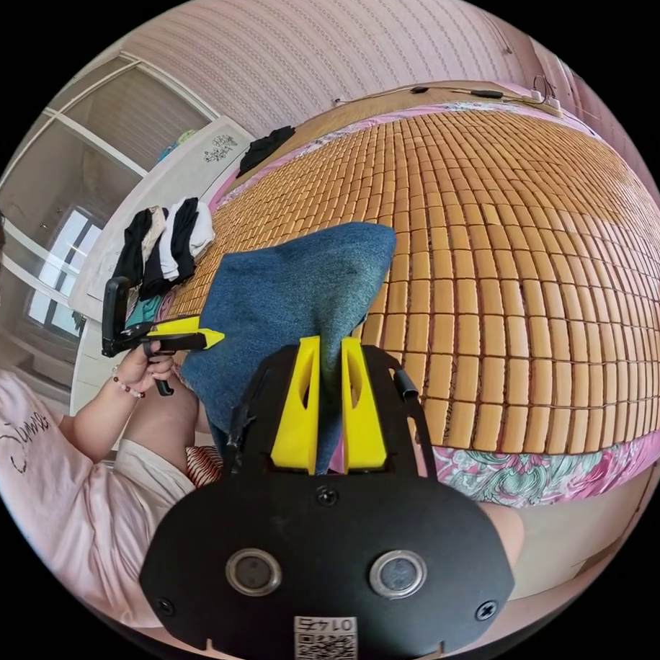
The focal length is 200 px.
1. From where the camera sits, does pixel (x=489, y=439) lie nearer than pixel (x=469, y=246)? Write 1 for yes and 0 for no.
1
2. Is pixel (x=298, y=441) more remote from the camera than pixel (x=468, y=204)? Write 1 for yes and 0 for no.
0
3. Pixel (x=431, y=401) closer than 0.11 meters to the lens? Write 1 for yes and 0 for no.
0
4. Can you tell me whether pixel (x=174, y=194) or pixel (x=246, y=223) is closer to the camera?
pixel (x=246, y=223)
